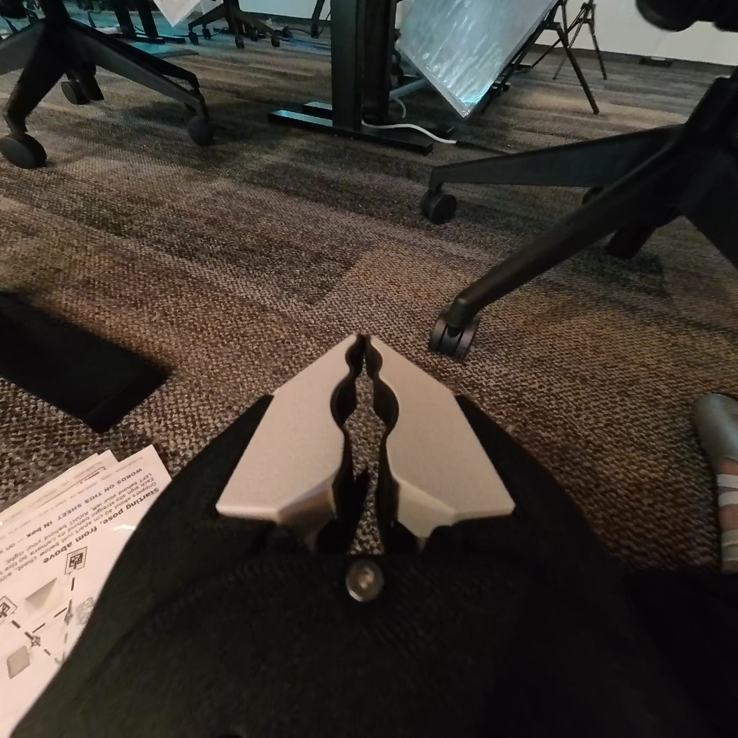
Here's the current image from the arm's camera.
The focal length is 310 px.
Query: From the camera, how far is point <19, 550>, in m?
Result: 0.235 m
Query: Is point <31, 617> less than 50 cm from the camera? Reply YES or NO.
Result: YES
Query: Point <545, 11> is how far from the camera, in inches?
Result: 31.8 in
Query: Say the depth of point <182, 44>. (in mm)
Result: 2272 mm
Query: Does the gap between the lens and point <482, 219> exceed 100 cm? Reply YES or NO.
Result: NO
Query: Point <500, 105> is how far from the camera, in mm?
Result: 1489 mm
